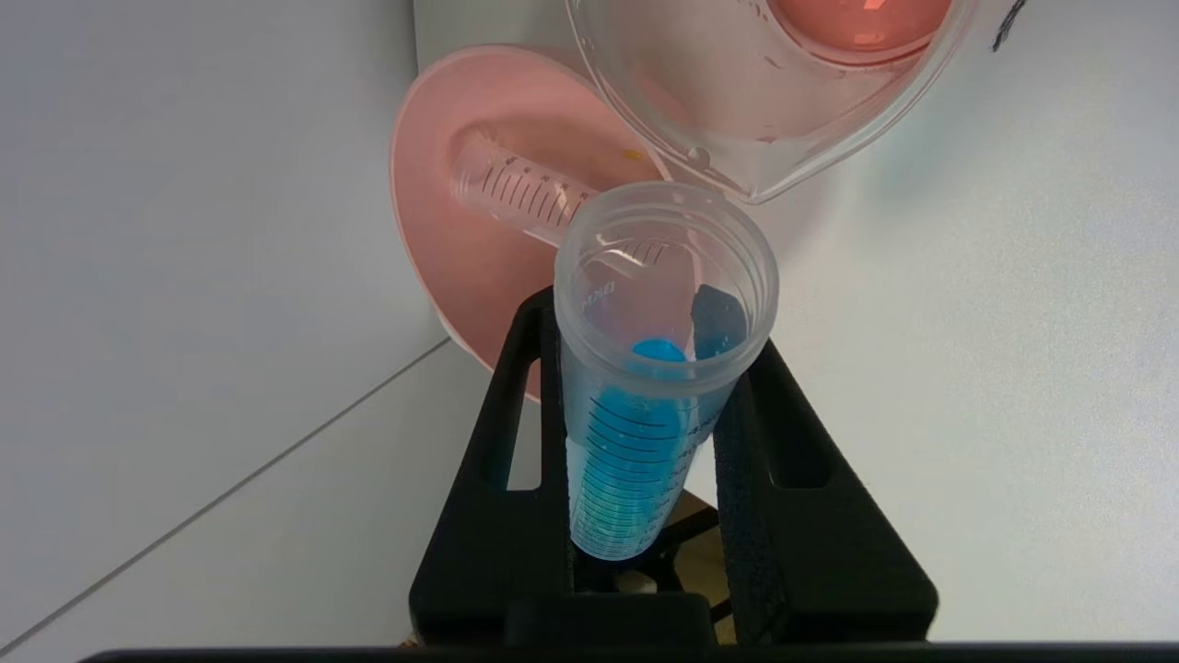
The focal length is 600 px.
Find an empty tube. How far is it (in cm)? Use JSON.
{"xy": [517, 188], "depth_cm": 24.9}
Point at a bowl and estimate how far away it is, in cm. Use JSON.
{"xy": [442, 231], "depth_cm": 27.8}
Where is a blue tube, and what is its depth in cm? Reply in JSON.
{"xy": [646, 413], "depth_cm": 9.6}
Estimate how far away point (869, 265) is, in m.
0.235
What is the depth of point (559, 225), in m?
0.247
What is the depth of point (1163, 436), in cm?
20.2
